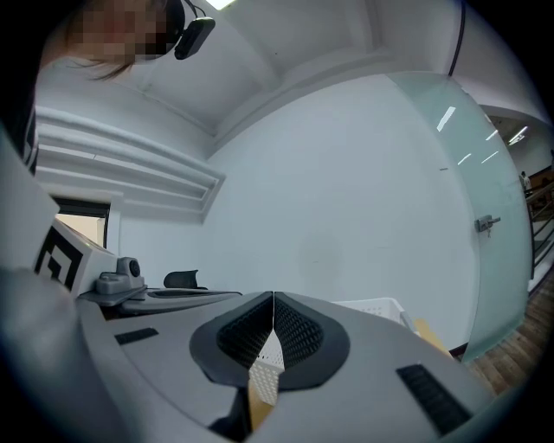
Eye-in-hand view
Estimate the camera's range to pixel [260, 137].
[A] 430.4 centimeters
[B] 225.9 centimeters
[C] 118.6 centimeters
[C] 118.6 centimeters
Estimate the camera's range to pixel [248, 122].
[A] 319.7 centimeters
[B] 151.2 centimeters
[B] 151.2 centimeters
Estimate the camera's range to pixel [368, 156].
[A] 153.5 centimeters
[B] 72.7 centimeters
[B] 72.7 centimeters
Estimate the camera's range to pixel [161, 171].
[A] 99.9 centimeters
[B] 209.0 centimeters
[A] 99.9 centimeters
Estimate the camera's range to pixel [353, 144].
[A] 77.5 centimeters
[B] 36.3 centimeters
[A] 77.5 centimeters
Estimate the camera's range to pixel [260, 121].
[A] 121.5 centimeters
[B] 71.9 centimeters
[A] 121.5 centimeters
